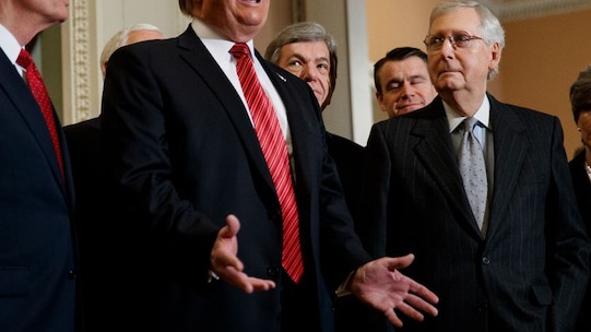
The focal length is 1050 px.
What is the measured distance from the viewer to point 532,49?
11.7 metres

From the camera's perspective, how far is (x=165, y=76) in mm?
1985

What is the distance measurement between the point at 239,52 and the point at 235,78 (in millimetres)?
57

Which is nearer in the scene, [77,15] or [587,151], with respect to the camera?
[587,151]

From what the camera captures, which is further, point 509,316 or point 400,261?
point 509,316

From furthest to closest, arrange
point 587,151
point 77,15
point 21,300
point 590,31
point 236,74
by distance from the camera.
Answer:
point 590,31, point 77,15, point 587,151, point 236,74, point 21,300

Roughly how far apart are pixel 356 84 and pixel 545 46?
6646mm

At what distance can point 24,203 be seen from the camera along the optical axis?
1769 millimetres

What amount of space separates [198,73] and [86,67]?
198 cm

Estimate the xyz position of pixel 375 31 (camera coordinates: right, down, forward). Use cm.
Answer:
(65, -110, 858)

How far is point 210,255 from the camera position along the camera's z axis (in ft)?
5.78

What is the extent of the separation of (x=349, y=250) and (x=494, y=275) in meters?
0.56

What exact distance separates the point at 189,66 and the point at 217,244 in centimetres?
45

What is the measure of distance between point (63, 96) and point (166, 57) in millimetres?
1946

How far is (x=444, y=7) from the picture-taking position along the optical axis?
2.79m

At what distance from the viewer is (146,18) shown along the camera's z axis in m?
4.25

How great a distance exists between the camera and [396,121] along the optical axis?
2711 mm

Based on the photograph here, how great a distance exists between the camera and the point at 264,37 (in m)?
5.34

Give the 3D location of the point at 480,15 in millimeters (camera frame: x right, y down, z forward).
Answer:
(481, -393, 2763)

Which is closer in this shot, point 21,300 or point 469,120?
point 21,300

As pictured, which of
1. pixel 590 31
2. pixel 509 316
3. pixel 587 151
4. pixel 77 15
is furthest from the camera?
pixel 590 31

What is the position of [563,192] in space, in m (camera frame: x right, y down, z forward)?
(0.68, 0.07, 2.71)

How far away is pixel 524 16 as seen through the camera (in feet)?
38.6
